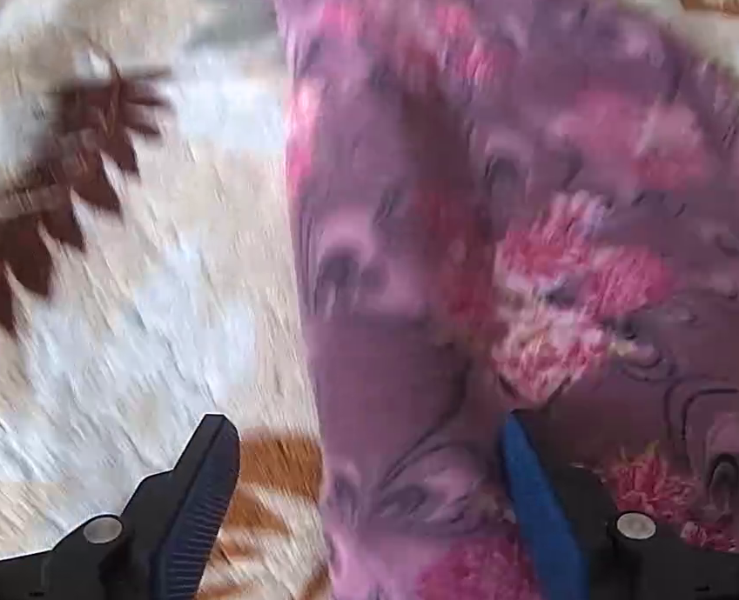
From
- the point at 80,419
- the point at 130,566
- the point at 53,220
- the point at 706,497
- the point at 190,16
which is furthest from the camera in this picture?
the point at 190,16

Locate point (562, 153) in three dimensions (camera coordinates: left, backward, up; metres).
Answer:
(-0.057, -0.146, 0.043)

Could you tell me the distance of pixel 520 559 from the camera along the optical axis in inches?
3.57

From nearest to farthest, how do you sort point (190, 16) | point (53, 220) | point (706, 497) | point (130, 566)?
point (130, 566) < point (706, 497) < point (53, 220) < point (190, 16)

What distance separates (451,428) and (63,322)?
111 mm

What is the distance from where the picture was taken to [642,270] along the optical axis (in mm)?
127

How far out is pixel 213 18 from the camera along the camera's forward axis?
0.678ft

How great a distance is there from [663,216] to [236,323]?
12.5cm

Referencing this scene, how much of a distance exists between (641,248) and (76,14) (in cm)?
25.4

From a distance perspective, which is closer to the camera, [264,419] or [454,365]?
[454,365]

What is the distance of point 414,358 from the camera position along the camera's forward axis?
0.355ft

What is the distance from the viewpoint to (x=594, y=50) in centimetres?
16.7

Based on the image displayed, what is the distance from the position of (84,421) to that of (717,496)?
0.160m

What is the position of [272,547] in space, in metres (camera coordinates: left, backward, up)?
(0.023, -0.118, -0.059)

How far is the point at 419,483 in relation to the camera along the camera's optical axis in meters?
0.096

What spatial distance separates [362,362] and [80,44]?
7.56 inches

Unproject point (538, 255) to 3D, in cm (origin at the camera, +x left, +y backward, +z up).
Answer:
(-4.2, -13.0, 1.1)

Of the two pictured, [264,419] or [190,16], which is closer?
[264,419]

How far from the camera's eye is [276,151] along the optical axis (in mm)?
170

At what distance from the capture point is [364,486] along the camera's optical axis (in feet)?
0.325

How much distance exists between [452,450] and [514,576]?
0.092 ft

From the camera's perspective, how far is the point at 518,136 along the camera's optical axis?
5.84 inches
